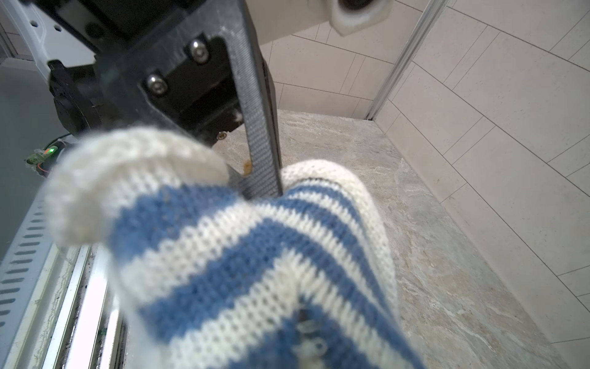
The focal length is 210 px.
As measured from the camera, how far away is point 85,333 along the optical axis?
235mm

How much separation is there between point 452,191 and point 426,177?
0.08m

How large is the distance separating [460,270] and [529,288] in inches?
5.89

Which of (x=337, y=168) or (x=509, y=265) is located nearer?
(x=337, y=168)

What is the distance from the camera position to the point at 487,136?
1.665 feet

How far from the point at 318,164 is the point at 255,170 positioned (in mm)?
23

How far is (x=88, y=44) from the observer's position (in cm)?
8.5

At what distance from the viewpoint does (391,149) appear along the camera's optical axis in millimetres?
689

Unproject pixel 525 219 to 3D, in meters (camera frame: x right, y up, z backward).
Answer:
(0.527, -0.042, -0.452)

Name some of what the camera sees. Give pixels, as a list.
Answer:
- fabric [239, 255]

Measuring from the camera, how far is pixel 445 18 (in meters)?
0.59

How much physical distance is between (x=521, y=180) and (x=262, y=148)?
652 mm

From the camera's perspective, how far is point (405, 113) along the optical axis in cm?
70.3

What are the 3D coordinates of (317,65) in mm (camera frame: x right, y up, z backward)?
(104, 392, -651)

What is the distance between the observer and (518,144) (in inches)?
18.08

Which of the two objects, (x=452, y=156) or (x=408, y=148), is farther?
(x=408, y=148)

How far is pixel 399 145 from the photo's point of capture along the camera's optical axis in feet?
2.39
